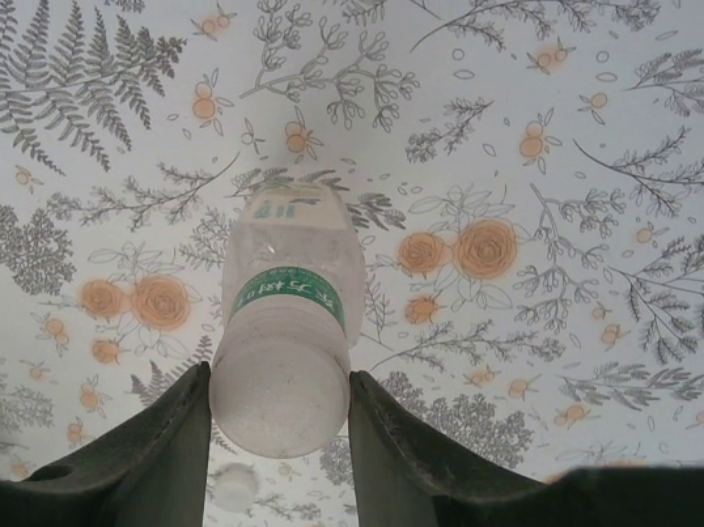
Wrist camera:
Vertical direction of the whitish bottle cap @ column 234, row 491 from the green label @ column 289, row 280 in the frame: down
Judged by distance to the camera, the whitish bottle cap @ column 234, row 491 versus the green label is farther.
